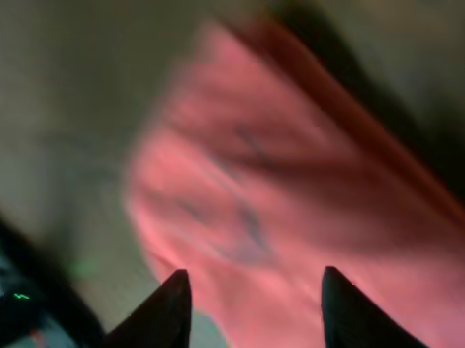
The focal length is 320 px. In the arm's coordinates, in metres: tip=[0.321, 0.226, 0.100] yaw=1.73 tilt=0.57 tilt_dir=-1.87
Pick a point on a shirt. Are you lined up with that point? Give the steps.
Shirt: at (336, 227)
Spot straight below the gripper: (349, 206)
Error right in the picture ≈ -0.007 m
Error up in the picture ≈ -0.015 m
Picture right, in the arm's axes = (cos(yaw), sin(yaw)) = (cos(1.73), sin(1.73)) = (-0.159, 0.987)
Picture up, in the arm's axes = (-sin(yaw), cos(yaw)) = (-0.987, -0.159)
Move = error right × picture right + error up × picture up = -0.007 × (-0.159, 0.987) + (-0.015) × (-0.987, -0.159) = (0.016, -0.005) m
Goal = tip + move = (0.321, 0.226) + (0.016, -0.005) = (0.337, 0.221) m
Length of the move = √(0.016² + (-0.005)²) = 0.017 m
Lined up (within 0.02 m)? 0.017 < 0.02, so yes
